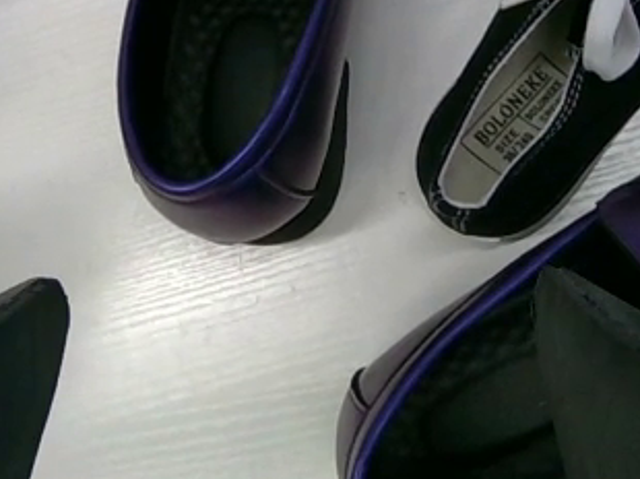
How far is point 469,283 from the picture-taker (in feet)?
1.140

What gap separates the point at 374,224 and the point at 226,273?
7.1cm

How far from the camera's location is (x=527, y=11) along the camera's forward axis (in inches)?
11.15

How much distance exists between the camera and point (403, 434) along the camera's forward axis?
12.13 inches

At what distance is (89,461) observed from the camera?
38.2 cm

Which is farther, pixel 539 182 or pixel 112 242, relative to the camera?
pixel 112 242

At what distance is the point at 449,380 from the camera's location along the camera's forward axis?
30.9 centimetres

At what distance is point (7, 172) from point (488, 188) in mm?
240

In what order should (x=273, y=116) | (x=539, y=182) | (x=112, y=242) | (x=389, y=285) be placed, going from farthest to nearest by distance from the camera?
(x=112, y=242)
(x=389, y=285)
(x=539, y=182)
(x=273, y=116)

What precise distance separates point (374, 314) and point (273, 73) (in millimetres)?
112

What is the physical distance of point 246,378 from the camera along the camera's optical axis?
1.205ft

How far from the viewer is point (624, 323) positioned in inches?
4.43

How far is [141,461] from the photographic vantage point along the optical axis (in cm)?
37.7

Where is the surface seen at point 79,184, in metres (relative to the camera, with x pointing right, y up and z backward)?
(-0.114, 0.026, -0.387)

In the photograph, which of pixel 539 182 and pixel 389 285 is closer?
pixel 539 182

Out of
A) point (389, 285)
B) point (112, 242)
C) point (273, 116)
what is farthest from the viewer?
point (112, 242)

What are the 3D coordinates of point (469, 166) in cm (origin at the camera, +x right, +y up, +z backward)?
(5.2, 2.6, -28.4)

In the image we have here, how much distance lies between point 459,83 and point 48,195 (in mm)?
203

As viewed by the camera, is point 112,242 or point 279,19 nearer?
point 279,19

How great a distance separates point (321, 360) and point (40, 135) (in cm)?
17.3

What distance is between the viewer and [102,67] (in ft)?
1.266

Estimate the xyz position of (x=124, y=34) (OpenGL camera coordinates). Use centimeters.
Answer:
(-7.0, 7.4, -29.0)

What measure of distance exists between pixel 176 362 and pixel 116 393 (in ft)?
0.107
